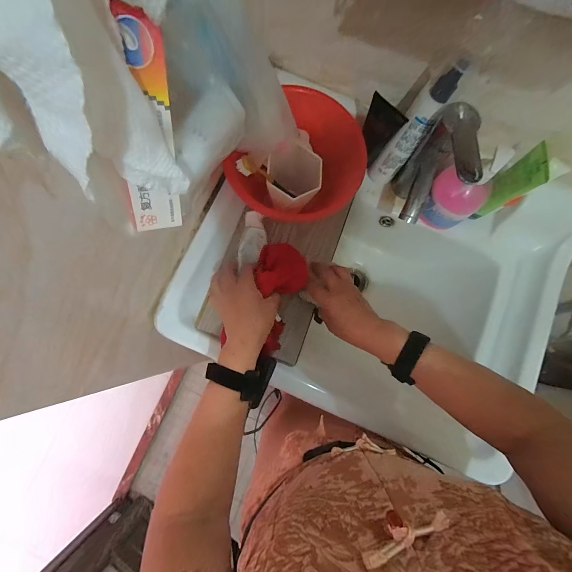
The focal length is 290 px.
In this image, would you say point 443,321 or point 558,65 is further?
point 443,321

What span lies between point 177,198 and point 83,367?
0.253 m

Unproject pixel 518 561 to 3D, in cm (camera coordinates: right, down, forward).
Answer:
(14.4, 17.1, 17.7)

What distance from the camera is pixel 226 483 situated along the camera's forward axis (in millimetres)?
305

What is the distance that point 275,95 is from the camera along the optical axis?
12.50 inches

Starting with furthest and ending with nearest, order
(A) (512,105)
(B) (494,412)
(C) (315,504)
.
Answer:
1. (A) (512,105)
2. (B) (494,412)
3. (C) (315,504)

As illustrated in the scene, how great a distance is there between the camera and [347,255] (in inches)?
24.86

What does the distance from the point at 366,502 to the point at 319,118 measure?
512mm

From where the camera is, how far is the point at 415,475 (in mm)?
278

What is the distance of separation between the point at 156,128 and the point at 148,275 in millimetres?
258

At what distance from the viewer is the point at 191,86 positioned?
23.7cm

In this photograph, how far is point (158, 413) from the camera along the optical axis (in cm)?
108.3

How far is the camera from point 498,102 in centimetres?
38.2

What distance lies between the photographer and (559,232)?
0.454m

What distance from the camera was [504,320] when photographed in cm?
49.1

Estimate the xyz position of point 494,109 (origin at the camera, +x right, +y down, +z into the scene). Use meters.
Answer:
(0.284, -0.240, 0.389)

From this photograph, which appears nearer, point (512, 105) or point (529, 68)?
point (529, 68)

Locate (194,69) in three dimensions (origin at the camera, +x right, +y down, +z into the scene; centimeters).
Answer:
(-7.5, -17.6, 23.2)

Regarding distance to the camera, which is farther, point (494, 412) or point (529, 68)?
point (529, 68)

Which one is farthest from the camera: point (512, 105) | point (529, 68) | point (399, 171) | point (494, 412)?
point (399, 171)

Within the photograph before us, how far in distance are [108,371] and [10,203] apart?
10.78 inches

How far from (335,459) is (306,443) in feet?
0.422

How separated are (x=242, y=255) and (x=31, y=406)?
0.304 metres
